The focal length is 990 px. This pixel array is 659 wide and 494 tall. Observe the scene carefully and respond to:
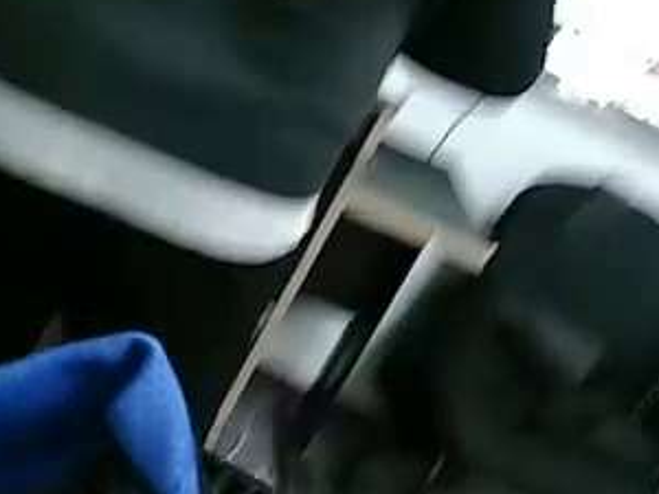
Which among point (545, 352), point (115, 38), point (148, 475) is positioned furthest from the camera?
point (545, 352)

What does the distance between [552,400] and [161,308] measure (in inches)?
41.24

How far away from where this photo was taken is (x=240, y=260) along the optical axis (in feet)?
3.075

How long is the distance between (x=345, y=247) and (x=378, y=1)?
112.9 cm

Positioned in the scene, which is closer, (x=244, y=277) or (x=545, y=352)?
(x=244, y=277)

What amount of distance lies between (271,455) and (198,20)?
4.329 ft

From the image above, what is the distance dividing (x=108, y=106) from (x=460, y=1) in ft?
1.014

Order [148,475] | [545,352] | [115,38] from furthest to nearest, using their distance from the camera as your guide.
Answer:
[545,352] > [115,38] > [148,475]

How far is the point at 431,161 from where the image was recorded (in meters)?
2.066

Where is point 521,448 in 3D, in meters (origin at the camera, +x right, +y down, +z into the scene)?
(0.330, 0.350, 1.733)

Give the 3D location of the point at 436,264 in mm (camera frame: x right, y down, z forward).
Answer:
(205, 35, 1956)

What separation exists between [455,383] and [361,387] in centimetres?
32.8

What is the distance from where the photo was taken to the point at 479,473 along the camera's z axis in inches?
66.48

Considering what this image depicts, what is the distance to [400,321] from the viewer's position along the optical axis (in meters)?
1.998

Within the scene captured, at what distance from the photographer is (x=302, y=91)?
33.66 inches

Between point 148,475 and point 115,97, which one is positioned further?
point 115,97

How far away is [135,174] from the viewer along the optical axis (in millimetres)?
879

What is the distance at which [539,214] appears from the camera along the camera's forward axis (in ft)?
6.321

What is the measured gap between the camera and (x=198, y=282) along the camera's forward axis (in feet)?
3.118

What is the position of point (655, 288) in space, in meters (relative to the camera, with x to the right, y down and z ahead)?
(0.605, 0.081, 1.929)

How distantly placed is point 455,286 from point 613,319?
29.3 cm

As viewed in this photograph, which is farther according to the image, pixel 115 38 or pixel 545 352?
pixel 545 352

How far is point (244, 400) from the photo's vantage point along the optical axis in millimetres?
2127
